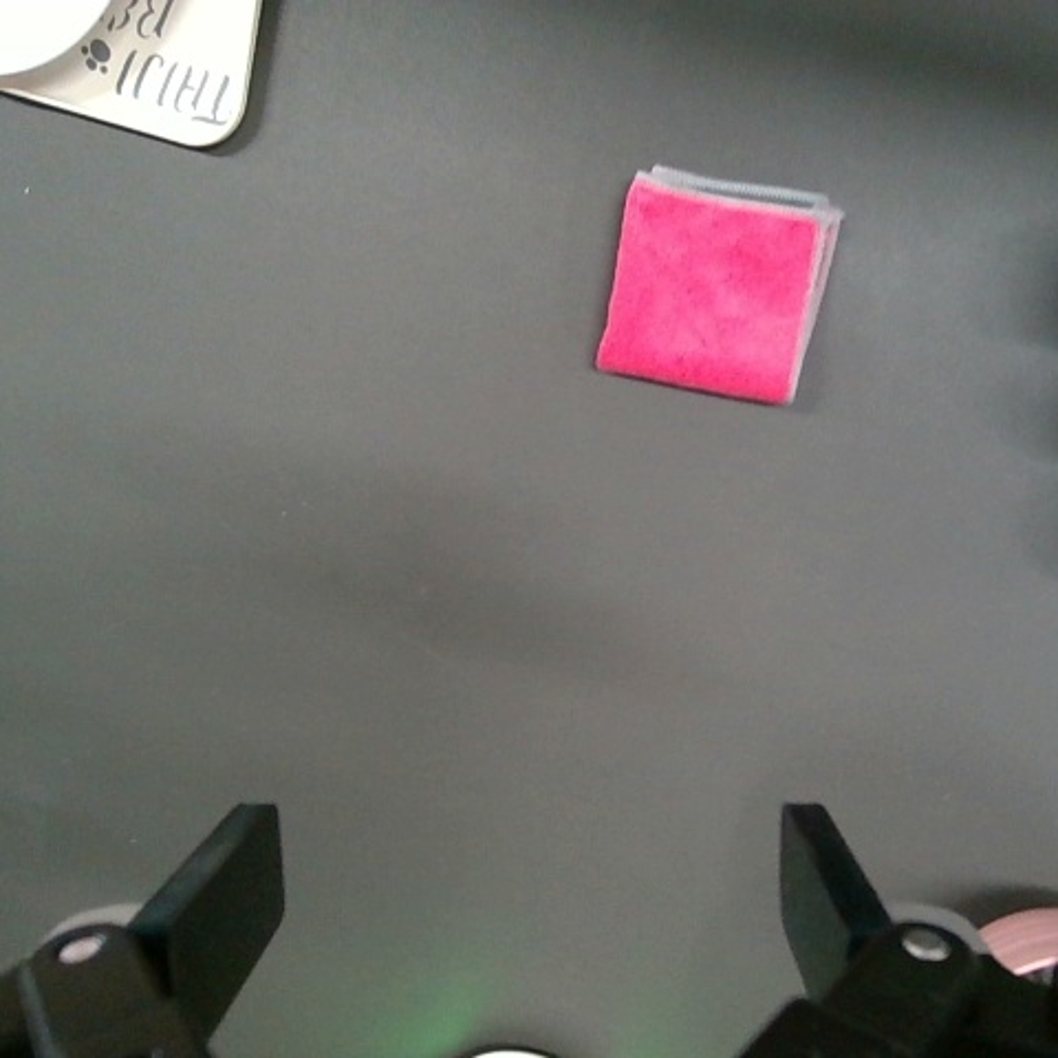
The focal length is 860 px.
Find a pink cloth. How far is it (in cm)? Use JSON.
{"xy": [717, 289], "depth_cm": 50.3}
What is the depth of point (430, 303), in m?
0.55
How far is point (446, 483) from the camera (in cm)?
57.2
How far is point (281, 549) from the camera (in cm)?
60.2
